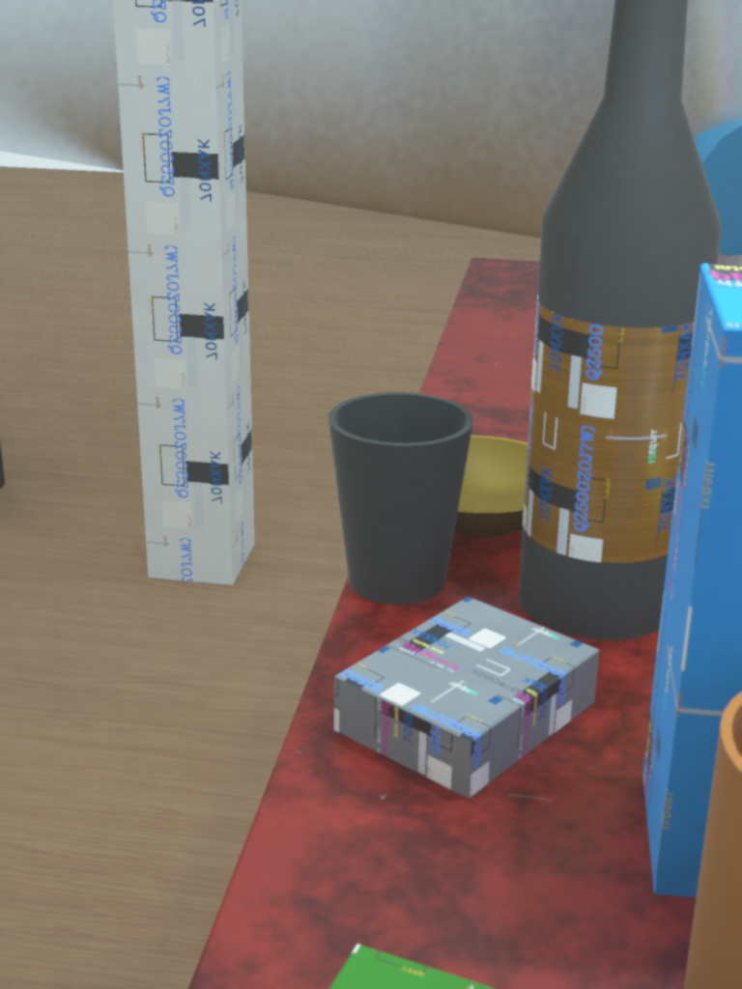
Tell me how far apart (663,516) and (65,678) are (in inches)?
59.57

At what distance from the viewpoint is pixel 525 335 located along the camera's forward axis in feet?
3.44

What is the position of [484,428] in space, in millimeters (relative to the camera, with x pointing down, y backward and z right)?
(-42, -880, 71)

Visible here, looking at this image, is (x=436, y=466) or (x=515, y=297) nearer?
(x=436, y=466)

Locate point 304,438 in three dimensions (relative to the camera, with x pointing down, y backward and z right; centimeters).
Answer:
(-11.2, -282.9, -13.4)

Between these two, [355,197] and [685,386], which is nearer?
[685,386]

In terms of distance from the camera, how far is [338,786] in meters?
0.54

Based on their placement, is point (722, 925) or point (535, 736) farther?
point (535, 736)

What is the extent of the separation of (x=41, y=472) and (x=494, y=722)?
7.327ft

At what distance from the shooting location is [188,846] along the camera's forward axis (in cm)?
167.1

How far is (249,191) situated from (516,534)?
4278 mm

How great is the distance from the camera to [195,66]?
192.4 centimetres

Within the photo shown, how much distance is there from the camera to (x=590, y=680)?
0.59 m

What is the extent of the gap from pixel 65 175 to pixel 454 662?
4.79m

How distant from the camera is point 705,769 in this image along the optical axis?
0.46m

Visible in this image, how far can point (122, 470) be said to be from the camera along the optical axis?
2.67 m

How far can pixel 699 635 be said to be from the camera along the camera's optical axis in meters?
0.44

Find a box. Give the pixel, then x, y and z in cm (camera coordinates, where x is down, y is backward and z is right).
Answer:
(466,693), at (7.9, -55.3, 3.8)
